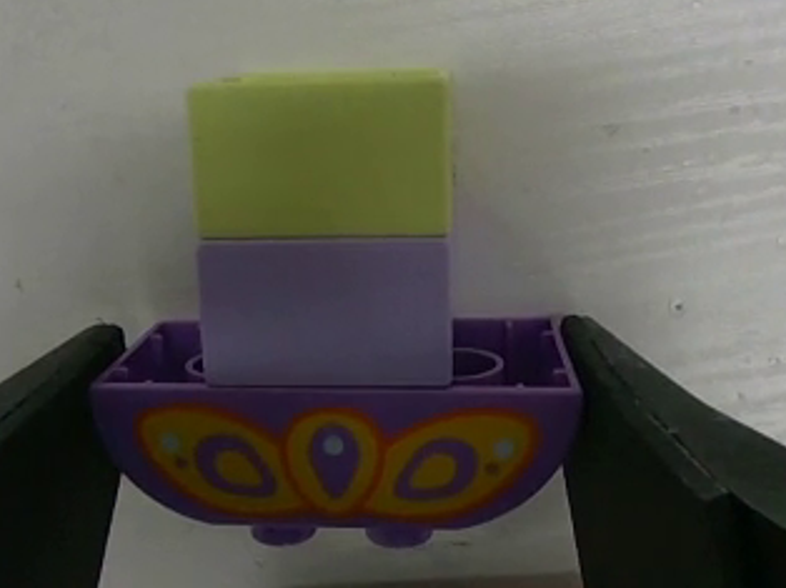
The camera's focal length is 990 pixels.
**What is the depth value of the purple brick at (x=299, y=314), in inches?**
The camera is 4.9 in from the purple brick at (x=299, y=314).

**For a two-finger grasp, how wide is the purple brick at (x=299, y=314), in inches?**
I'd say 0.7 in.

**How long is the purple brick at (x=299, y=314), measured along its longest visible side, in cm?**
It's about 3.1 cm long.

